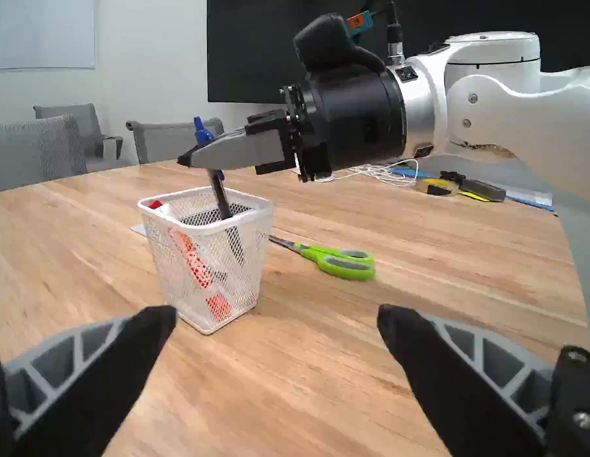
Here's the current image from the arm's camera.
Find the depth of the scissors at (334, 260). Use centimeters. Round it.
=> 41cm
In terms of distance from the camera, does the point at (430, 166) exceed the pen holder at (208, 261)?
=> yes
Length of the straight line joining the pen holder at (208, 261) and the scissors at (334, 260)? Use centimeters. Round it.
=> 21cm
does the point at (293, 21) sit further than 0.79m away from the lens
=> yes
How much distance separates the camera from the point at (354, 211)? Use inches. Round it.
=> 26in
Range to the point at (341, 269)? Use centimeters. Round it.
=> 39cm
